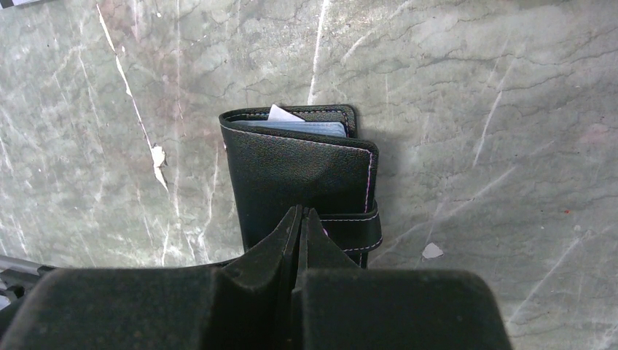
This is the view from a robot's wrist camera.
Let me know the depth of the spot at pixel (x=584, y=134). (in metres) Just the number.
0.114
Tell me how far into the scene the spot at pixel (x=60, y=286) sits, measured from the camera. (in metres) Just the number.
0.032
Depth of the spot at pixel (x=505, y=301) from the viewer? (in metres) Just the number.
0.154
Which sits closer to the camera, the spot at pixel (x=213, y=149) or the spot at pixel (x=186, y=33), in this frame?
spot at pixel (x=186, y=33)
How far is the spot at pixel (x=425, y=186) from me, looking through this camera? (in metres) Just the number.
0.145
